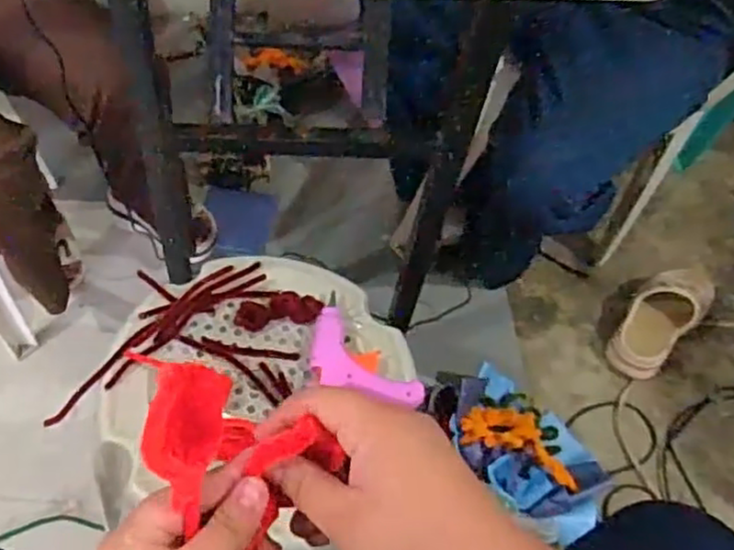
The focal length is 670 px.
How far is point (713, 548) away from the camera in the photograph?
23.25 inches

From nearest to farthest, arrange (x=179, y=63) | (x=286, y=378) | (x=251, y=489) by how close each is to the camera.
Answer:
(x=251, y=489) < (x=286, y=378) < (x=179, y=63)

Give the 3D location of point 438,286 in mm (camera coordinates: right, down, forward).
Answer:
(114, 18, 1187)

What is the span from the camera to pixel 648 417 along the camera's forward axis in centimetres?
119.5

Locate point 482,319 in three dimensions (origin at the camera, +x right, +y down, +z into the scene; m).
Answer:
(0.187, 0.073, 1.196)

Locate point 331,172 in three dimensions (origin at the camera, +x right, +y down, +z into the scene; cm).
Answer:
(-7.6, -20.3, 130.4)

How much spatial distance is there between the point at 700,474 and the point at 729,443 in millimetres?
75

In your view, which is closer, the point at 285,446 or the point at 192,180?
the point at 285,446

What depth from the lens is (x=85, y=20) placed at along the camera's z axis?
0.803m

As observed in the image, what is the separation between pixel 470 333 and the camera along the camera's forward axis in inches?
47.10

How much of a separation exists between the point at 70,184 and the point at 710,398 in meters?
1.213

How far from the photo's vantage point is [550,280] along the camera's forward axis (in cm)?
131.7

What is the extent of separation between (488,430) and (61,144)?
3.080ft

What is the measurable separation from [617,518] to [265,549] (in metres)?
0.401

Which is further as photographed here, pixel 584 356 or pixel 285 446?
pixel 584 356

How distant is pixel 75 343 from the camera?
1.045 metres

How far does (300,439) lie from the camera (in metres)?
0.318

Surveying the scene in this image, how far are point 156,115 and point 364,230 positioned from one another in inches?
18.07

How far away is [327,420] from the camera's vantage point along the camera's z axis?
0.318m

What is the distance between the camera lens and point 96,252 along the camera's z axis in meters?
1.190

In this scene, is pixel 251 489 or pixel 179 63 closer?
pixel 251 489

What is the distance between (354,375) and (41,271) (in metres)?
0.588

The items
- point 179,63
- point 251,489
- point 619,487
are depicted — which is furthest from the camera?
point 619,487
